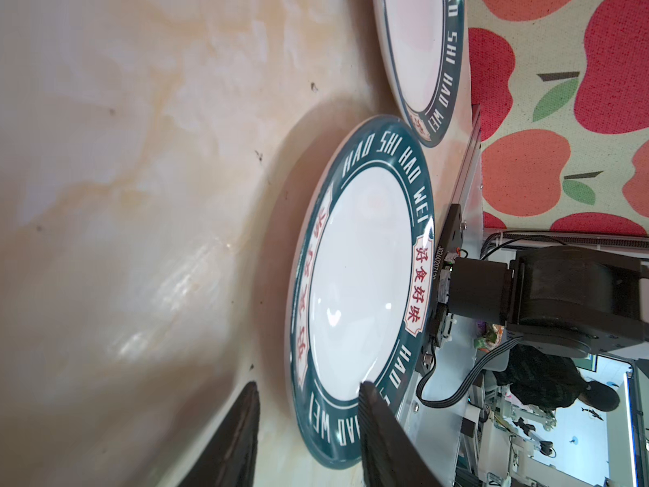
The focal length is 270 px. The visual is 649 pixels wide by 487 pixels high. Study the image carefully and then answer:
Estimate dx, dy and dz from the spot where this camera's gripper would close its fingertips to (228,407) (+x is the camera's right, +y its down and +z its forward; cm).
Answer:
(-2.9, 0.7, 0.4)

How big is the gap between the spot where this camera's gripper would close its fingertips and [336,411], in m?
0.06

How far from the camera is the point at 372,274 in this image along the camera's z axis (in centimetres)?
17.7

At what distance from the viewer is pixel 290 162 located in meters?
0.11

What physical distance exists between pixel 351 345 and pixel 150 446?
0.346ft

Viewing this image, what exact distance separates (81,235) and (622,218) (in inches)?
29.04

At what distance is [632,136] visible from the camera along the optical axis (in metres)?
0.42

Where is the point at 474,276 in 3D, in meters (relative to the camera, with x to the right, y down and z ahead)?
(0.158, 0.032, 0.297)

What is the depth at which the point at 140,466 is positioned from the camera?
7.6 centimetres

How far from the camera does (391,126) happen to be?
5.60 inches

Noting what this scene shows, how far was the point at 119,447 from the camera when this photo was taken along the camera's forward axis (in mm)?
71

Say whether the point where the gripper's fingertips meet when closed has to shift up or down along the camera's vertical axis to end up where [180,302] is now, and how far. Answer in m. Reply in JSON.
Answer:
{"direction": "up", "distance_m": 0.032}

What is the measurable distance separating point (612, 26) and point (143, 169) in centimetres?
53.7

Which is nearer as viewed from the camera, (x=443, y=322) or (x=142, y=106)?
(x=142, y=106)

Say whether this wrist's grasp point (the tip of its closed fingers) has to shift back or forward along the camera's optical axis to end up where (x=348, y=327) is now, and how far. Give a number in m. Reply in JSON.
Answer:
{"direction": "forward", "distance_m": 0.061}

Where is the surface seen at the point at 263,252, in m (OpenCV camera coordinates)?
(-0.024, 0.003, 0.104)

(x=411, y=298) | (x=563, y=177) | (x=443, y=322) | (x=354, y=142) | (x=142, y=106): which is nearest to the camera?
(x=142, y=106)

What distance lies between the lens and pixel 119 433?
70 millimetres

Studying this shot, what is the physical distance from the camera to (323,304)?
0.14 m

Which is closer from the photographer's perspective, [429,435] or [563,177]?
[429,435]

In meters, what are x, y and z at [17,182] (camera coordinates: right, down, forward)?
(-0.060, -0.011, 0.050)

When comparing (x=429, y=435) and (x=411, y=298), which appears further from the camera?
(x=429, y=435)

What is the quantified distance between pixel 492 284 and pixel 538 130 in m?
0.33

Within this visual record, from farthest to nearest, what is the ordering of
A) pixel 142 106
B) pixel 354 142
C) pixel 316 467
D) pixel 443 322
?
1. pixel 443 322
2. pixel 316 467
3. pixel 354 142
4. pixel 142 106

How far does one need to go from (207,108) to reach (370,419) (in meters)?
0.10

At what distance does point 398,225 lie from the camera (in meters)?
0.20

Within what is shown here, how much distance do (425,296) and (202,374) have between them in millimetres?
193
